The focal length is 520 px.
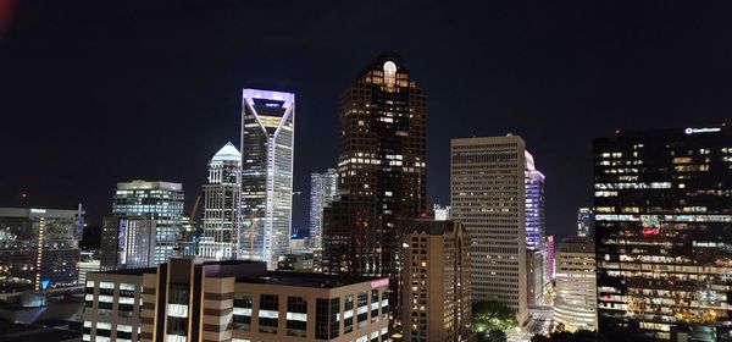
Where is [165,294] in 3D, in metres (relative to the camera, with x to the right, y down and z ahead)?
(-24.55, 15.15, 63.97)

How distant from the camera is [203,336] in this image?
61625 millimetres

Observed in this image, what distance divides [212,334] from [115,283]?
2298 centimetres

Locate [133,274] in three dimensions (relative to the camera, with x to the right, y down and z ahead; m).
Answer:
(-33.86, 15.02, 76.19)

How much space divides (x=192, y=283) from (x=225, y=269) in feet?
22.0

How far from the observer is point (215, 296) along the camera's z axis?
6216cm

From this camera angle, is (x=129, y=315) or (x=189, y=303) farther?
(x=129, y=315)

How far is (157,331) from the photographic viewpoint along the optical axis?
63500mm

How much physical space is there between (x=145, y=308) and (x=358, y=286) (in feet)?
87.1

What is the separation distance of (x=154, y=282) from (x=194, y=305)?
23.0ft

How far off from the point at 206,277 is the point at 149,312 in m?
8.74

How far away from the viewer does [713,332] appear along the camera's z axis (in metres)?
78.1

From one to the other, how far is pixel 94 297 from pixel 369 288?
40.9 meters

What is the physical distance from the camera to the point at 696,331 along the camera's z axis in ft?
261

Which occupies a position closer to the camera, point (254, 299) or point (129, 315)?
point (254, 299)

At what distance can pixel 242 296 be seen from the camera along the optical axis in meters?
63.2

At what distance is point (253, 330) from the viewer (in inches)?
2438

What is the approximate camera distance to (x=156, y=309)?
209ft

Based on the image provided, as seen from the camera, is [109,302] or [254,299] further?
[109,302]

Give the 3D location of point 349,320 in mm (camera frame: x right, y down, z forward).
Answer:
(-1983, 17998, 62969)

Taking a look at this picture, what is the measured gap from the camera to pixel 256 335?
203 ft
